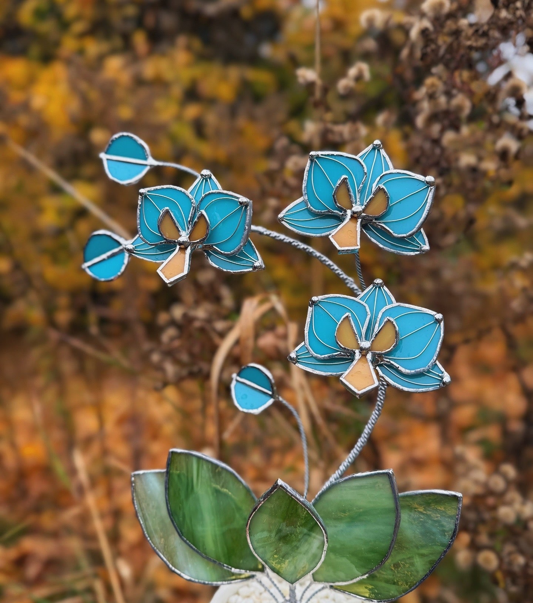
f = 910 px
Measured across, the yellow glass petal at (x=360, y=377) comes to 22 millimeters.
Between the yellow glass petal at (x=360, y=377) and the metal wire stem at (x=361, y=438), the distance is 62 millimeters.
